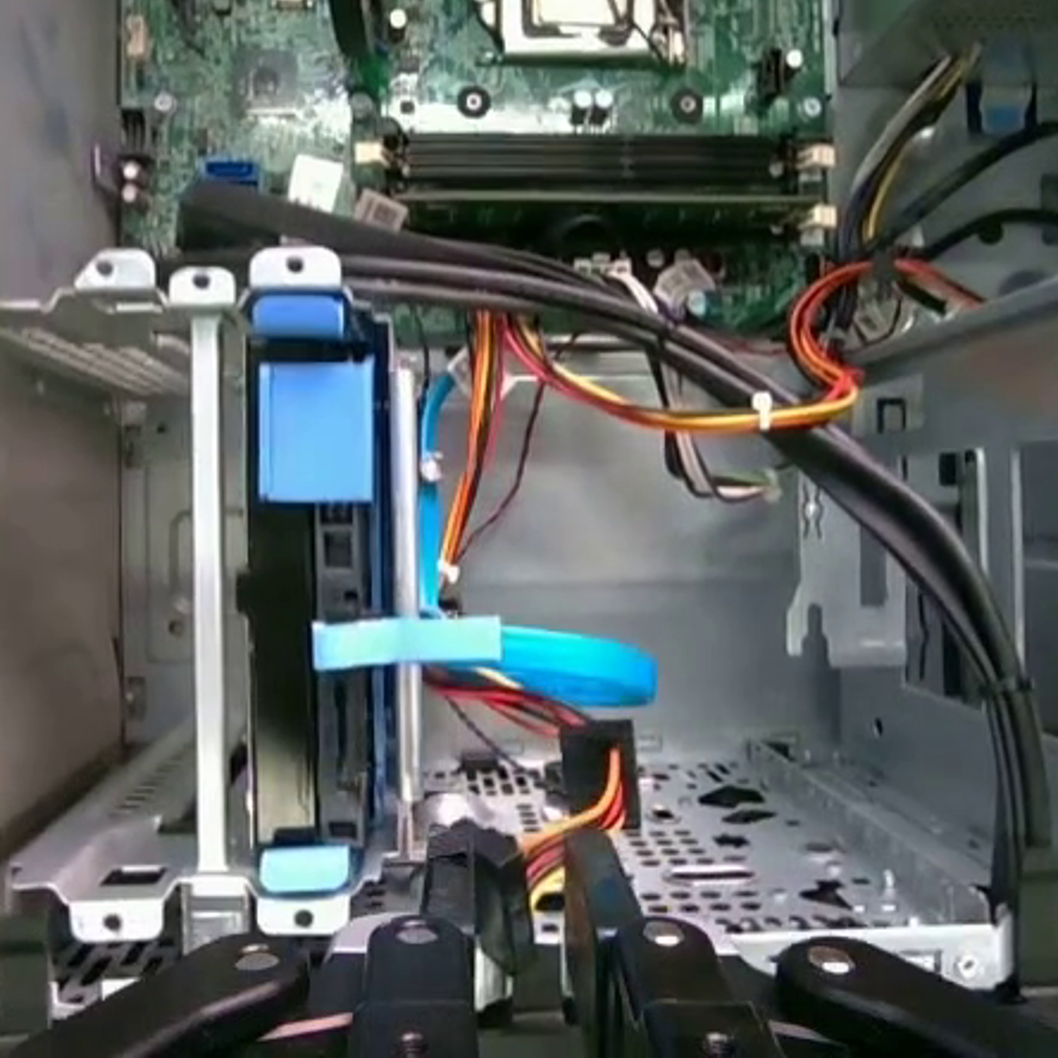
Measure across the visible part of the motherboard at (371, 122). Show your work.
Real span ~ 24.0 cm
Endpoints: (125, 122), (828, 122)
Span in the image = 828 - 125 = 703 px
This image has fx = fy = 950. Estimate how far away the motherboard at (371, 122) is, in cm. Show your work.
Distance = focal length * real span / span in the image = 950 * 24.0 / 703 = 32.4 cm
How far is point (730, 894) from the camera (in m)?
0.22
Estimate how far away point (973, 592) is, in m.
0.21
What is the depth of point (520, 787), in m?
0.31
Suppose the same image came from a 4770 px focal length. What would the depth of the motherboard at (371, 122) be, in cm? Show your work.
Distance = focal length * real span / span in the image = 4770 * 24.0 / 703 = 162.8 cm
